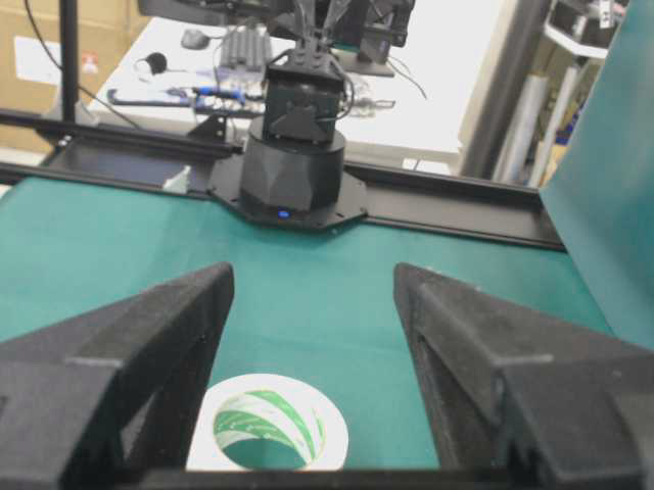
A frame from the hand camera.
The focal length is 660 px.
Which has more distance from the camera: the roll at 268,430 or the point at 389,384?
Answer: point at 389,384
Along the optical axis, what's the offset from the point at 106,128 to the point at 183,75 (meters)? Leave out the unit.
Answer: 0.496
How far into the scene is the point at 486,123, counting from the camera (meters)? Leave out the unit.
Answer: 3.139
